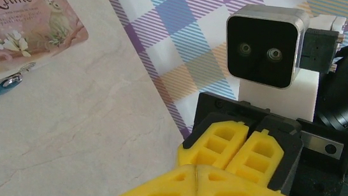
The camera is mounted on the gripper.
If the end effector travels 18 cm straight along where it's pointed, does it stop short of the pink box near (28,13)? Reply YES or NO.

YES

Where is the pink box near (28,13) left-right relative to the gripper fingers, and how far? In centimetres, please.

To line the gripper up with the pink box near (28,13), it needs to move 20.1 cm left.

